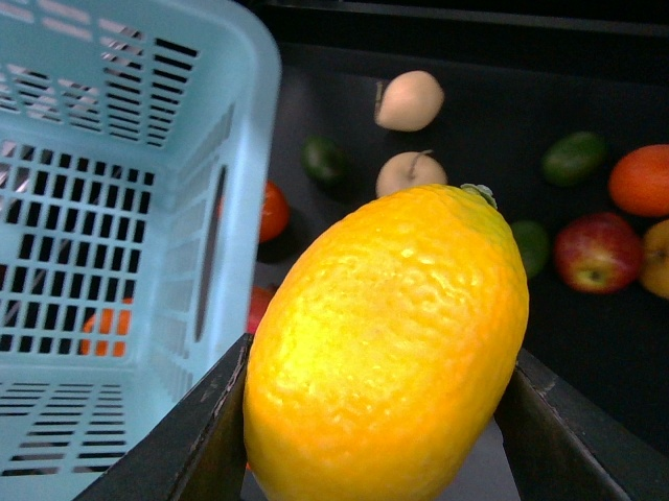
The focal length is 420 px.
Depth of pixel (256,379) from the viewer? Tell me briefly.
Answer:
Its depth is about 7.5 cm.
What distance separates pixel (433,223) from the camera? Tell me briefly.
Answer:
Around 7.7 cm.
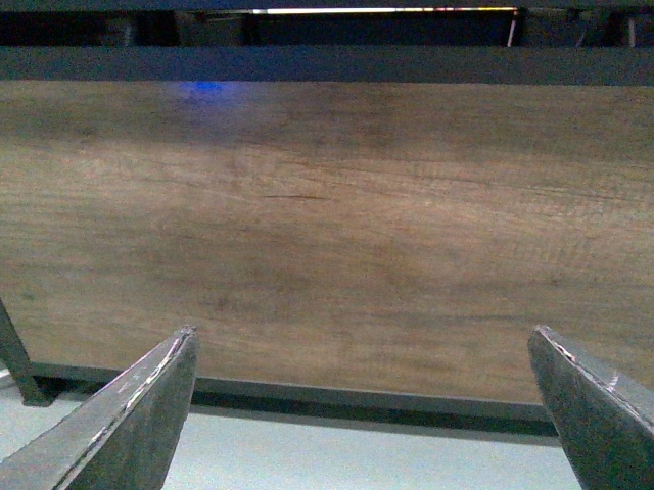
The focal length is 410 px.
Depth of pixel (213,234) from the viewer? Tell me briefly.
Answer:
Its depth is about 48.3 cm.
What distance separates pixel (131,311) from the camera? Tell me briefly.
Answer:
Around 55.7 cm.
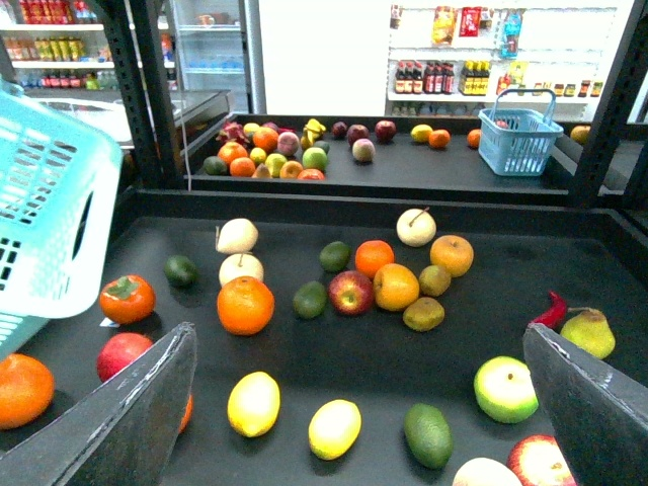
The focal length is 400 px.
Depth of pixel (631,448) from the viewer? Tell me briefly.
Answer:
Its depth is about 6.9 cm.
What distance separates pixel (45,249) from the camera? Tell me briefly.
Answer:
Around 49.6 cm.
